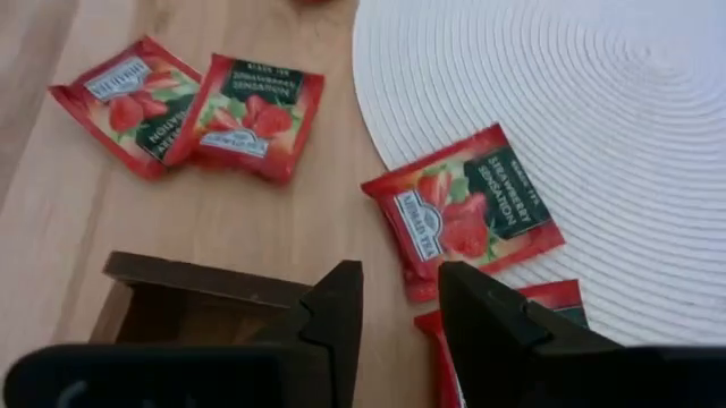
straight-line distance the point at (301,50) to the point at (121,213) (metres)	0.133
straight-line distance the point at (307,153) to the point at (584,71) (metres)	0.166
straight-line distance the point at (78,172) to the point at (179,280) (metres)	0.104
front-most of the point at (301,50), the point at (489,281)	point at (489,281)
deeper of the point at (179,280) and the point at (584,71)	point at (584,71)
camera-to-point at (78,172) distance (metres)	0.185
